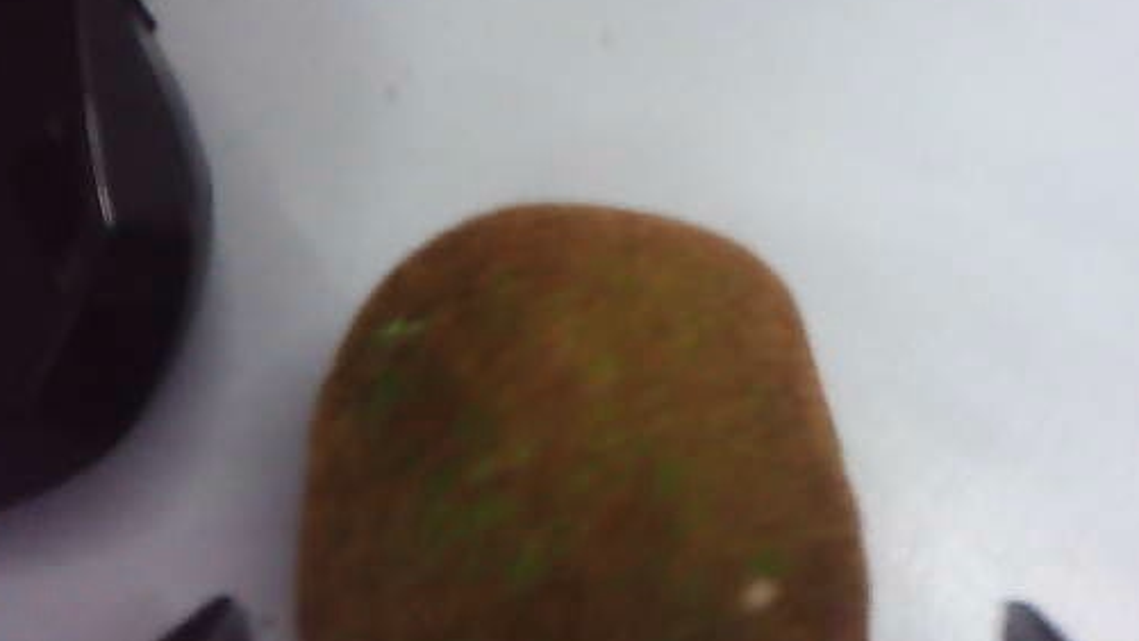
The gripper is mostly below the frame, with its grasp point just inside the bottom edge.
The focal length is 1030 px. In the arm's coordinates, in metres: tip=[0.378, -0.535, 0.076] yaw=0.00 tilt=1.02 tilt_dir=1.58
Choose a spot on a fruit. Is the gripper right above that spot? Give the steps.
Fruit: pixel (585, 478)
Where the gripper would land: (616, 618)
Error right in the picture ≈ -0.002 m
Error up in the picture ≈ 0.010 m
Picture right, in the arm's axes = (cos(yaw), sin(yaw)) = (cos(0.00), sin(0.00)) = (1.000, 0.000)
Picture up, in the arm's axes = (-sin(yaw), cos(yaw)) = (0.000, 1.000)
Move = error right · picture right + error up · picture up = -0.002 · (1.000, 0.000) + 0.010 · (0.000, 1.000) = (-0.002, 0.010) m
New position = tip + move = (0.378, -0.535) + (-0.002, 0.010) = (0.376, -0.525) m
Distance to move = √((-0.002)² + 0.010²) = 0.010 m
Lined up (within 0.02 m)? 0.010 < 0.02, so yes
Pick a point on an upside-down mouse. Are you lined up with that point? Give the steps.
Upside-down mouse: pixel (85, 273)
Where the gripper would land: (616, 618)
Error right in the picture ≈ -0.056 m
Error up in the picture ≈ 0.032 m
Picture right, in the arm's axes = (cos(yaw), sin(yaw)) = (cos(0.00), sin(0.00)) = (1.000, 0.000)
Picture up, in the arm's axes = (-sin(yaw), cos(yaw)) = (0.000, 1.000)
Move = error right · picture right + error up · picture up = -0.056 · (1.000, 0.000) + 0.032 · (0.000, 1.000) = (-0.056, 0.032) m
New position = tip + move = (0.378, -0.535) + (-0.056, 0.032) = (0.322, -0.503) m
Distance to move = √((-0.056)² + 0.032²) = 0.064 m
Lined up (within 0.02 m)? 0.064 ≥ 0.02, so no
